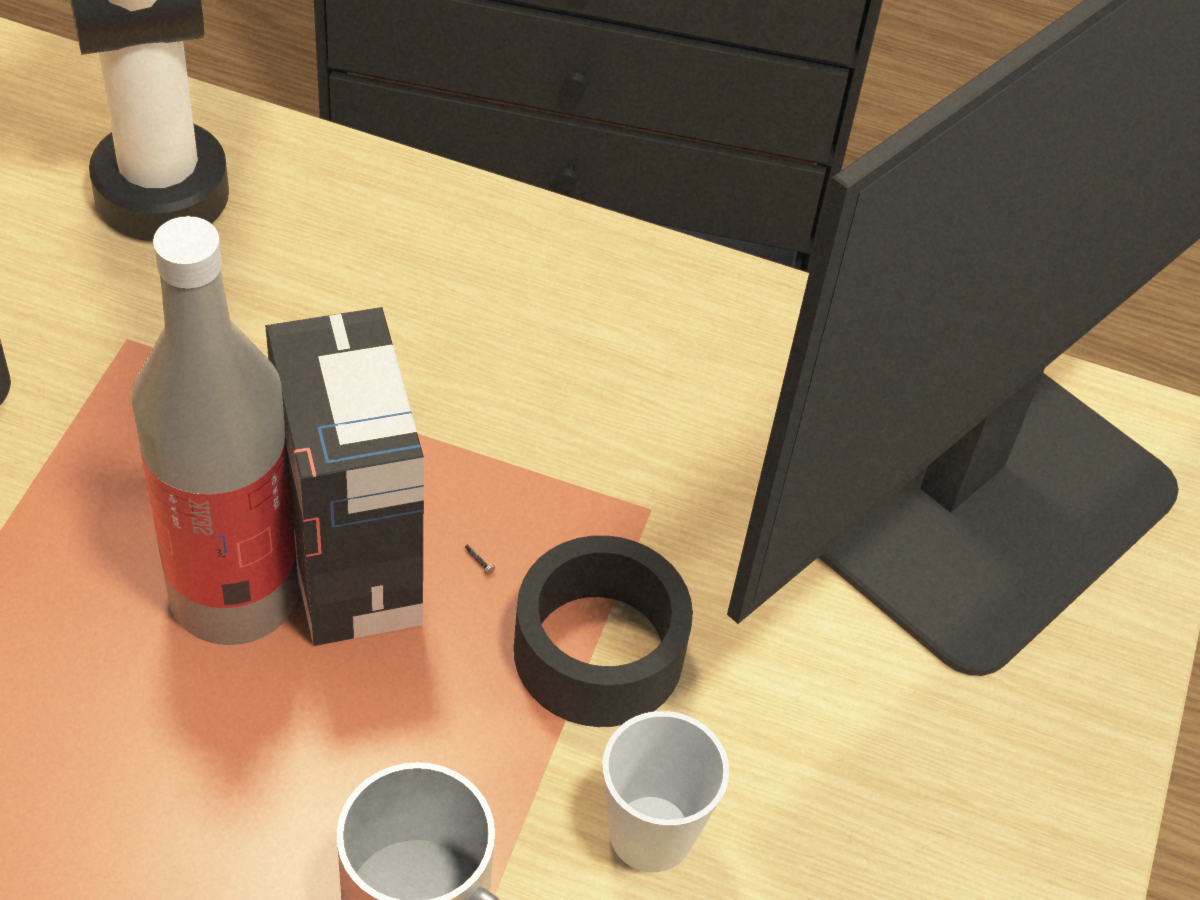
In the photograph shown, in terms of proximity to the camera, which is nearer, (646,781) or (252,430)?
(252,430)

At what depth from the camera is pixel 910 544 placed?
1.20 metres

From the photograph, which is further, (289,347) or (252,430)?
(289,347)

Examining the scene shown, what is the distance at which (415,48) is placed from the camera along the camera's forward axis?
219.2cm

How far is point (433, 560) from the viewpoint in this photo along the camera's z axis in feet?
3.85

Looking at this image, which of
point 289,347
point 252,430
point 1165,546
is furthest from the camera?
point 1165,546

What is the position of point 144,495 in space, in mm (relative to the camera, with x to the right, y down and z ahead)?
(-277, 28, 1185)

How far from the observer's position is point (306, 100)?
2.65m

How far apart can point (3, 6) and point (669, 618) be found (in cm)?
195.2

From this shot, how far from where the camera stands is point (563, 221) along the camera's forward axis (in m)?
1.35

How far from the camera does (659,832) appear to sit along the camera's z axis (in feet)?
3.29

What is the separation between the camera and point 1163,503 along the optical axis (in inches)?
48.37

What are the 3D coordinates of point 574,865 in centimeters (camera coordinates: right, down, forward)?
(-1.4, 22.6, 106.1)

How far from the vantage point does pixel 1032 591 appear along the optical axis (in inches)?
46.48

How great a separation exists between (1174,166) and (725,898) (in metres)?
0.46

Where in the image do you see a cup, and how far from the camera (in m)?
(661, 785), 1.076 m

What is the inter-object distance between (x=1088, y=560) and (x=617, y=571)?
29.6 cm

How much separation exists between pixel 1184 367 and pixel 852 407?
168.5cm
